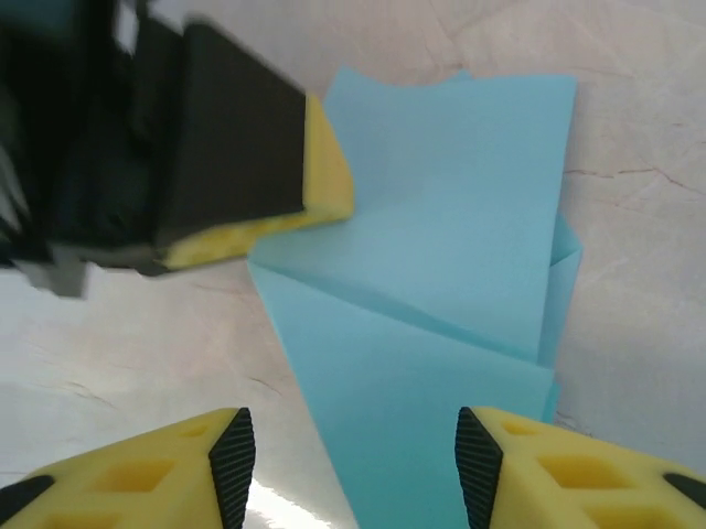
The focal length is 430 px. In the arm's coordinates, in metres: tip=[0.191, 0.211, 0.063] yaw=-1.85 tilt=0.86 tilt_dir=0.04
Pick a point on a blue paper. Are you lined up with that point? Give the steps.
Blue paper: pixel (386, 385)
Going straight down, the gripper lands at: (407, 427)
Offset right in the picture ≈ -0.006 m
Offset up in the picture ≈ 0.013 m
Picture right, in the arm's axes = (cos(yaw), sin(yaw)) = (cos(-1.85), sin(-1.85)) = (-0.276, -0.961)
Picture up, in the arm's axes = (-sin(yaw), cos(yaw)) = (0.961, -0.276)
Move = offset right × picture right + offset up × picture up = -0.006 × (-0.276, -0.961) + 0.013 × (0.961, -0.276) = (0.014, 0.002) m
Goal = tip + move = (0.191, 0.211) + (0.014, 0.002) = (0.205, 0.213) m
Length of the move = √(0.014² + 0.002²) = 0.014 m
Lined up (within 0.02 m)? 0.014 < 0.02, so yes
